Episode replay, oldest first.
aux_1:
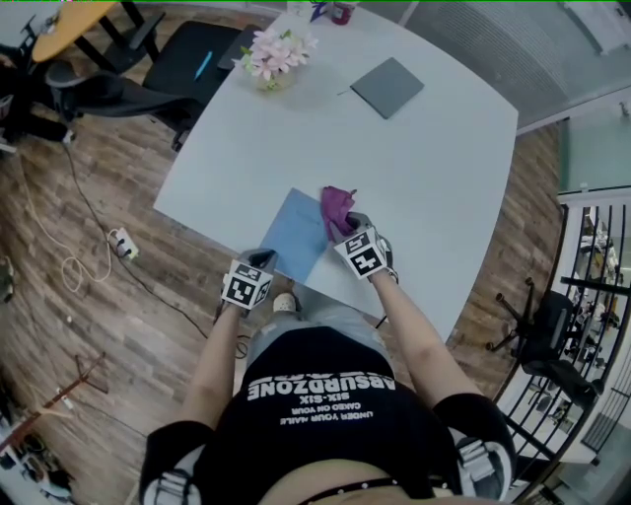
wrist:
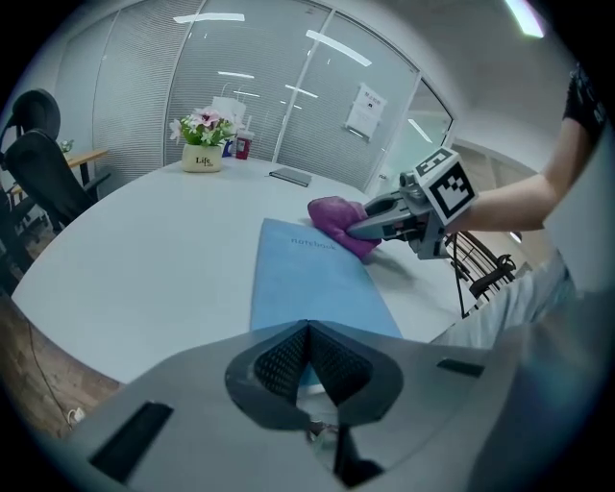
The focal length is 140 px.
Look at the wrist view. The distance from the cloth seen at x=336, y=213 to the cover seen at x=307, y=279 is 13 centimeters.
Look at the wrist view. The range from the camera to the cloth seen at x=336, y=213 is 23 centimeters.
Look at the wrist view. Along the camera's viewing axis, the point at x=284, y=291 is 14 centimeters out.
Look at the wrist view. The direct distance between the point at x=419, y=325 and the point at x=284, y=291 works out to 19 centimeters.
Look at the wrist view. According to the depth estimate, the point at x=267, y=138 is 111 centimeters from the camera.
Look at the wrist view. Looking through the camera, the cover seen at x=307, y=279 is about 16 centimeters away.
